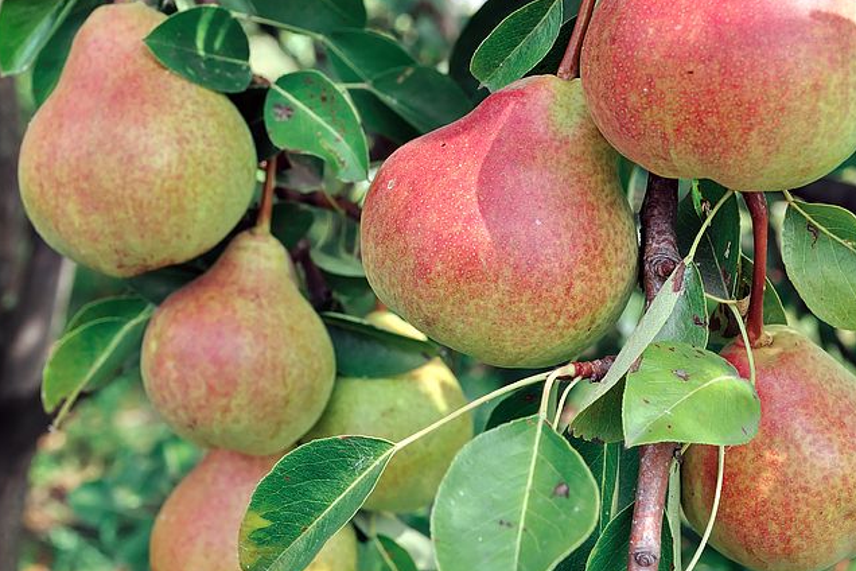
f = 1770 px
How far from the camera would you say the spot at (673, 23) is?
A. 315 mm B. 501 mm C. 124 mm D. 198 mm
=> B. 501 mm
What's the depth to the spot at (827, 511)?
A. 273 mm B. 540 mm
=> B. 540 mm
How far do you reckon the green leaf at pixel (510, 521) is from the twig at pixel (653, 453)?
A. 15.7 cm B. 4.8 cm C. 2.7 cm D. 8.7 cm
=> B. 4.8 cm
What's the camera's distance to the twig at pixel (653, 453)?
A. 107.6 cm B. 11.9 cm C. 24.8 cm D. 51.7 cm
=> D. 51.7 cm
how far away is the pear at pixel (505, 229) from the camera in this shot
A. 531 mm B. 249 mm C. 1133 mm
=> A. 531 mm
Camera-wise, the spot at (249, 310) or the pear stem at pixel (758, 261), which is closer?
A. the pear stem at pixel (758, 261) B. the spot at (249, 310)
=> A. the pear stem at pixel (758, 261)
